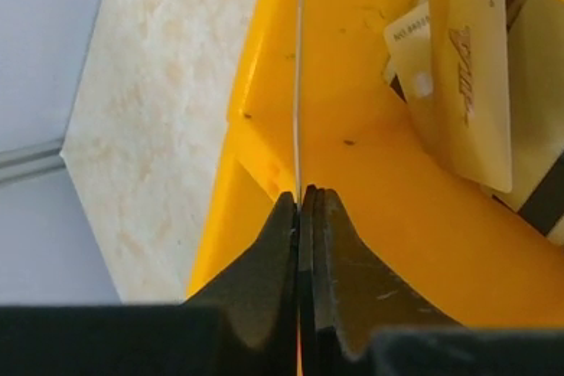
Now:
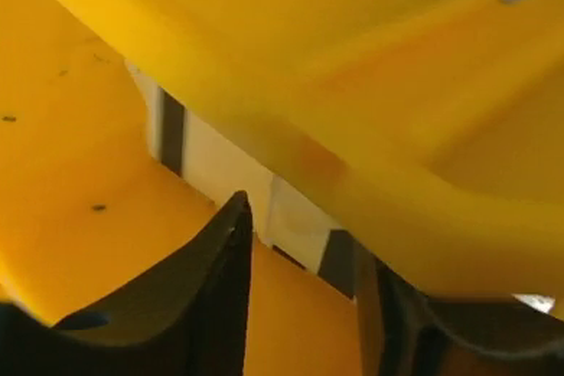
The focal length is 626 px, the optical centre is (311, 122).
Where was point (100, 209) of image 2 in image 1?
[349, 144]
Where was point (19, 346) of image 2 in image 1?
on the gripper
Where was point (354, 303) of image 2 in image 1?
on the gripper
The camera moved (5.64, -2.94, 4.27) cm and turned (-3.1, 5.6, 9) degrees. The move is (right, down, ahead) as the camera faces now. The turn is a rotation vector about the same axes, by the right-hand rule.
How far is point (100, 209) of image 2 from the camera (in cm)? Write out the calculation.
In image 1: (349, 144)
Lens distortion: small
With the camera's turn undone = (349, 144) rotated by (3.1, -5.6, -9) degrees = (288, 109)
Parallax in x = 288 - 100 = 188 px
Pixels from centre = 288 - 311 = -23 px
Depth = (focal length · move right - pixels from centre · move ahead) / parallax = (626 · 5.64 - (-23) · 4.27) / 188 = (3530.64 - (-98.21)) / 188 = 3628.85 / 188 = 19.3 cm
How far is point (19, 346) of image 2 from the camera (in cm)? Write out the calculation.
In image 1: it moves with the camera, so can't triangulate
Depth ≈ 3.2 cm
